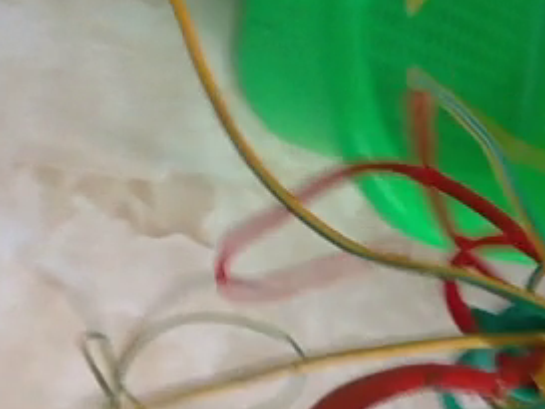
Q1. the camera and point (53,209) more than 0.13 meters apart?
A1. yes

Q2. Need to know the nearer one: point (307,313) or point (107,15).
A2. point (107,15)

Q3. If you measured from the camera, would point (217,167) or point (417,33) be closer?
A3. point (217,167)

